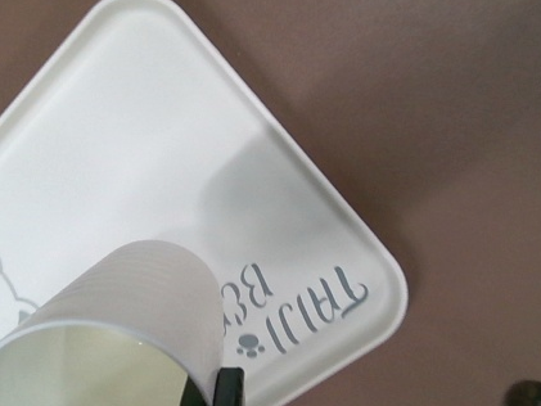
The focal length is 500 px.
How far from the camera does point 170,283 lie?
16.5cm

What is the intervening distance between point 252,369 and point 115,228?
0.369ft

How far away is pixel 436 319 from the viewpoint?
0.264 meters

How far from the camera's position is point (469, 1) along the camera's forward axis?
225mm

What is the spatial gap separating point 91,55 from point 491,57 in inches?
7.59

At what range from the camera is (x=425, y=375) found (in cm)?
27.3

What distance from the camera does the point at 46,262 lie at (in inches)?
11.32

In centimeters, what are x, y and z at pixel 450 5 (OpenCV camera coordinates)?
(8.0, -8.8, 22.7)

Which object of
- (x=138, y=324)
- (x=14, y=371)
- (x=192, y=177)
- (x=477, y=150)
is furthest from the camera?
(x=192, y=177)

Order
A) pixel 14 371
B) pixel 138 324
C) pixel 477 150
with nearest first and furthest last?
1. pixel 138 324
2. pixel 14 371
3. pixel 477 150

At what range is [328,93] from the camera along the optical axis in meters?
0.244

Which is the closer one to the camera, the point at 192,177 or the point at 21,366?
the point at 21,366

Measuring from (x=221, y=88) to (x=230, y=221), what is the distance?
0.069 m

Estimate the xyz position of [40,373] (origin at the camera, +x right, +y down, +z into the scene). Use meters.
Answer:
(-0.080, 0.059, 0.167)

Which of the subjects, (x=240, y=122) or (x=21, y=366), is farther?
(x=240, y=122)

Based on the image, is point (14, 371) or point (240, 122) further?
point (240, 122)

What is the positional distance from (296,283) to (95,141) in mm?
132

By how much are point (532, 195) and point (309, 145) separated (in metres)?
0.109

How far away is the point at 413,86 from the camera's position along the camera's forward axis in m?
0.238

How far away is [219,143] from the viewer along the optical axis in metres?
0.254

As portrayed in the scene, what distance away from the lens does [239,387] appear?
14.5 centimetres

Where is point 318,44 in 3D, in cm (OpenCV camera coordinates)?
(2.2, -7.5, 23.9)

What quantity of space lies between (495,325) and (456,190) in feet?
0.247
